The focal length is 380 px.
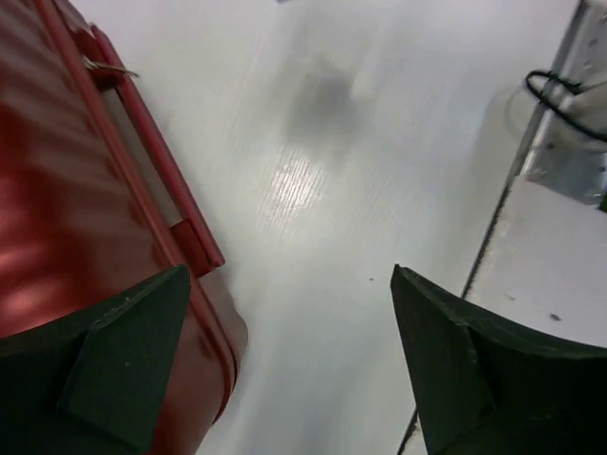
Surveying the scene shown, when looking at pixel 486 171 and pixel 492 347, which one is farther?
pixel 486 171

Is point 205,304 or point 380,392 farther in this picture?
point 380,392

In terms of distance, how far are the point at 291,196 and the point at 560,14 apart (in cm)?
35.2

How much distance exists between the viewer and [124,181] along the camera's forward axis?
250 mm

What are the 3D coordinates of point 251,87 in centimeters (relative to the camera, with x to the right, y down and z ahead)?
(-5.5, -14.7, 39.2)

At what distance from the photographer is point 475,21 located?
1.307ft

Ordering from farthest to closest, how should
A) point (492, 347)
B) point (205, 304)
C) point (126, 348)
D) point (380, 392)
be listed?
point (380, 392)
point (205, 304)
point (126, 348)
point (492, 347)

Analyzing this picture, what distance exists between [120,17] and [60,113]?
238mm

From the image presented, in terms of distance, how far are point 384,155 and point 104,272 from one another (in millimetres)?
293

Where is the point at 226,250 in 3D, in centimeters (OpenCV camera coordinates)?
(-7.9, 2.4, 38.5)

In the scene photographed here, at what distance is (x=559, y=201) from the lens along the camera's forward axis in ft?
1.268

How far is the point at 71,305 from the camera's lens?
16.6 cm

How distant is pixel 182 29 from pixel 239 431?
0.423 m

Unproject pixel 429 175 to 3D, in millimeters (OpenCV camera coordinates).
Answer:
(133, -55, 391)

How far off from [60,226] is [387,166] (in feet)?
0.989

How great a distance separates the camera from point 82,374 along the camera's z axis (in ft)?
0.260

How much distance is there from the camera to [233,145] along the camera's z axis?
38.9 cm

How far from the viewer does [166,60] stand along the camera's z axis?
0.393 meters

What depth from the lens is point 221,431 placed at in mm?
377

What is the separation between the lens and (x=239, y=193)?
38.7cm

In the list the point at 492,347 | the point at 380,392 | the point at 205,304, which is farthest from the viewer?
the point at 380,392

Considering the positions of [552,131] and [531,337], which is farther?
[552,131]
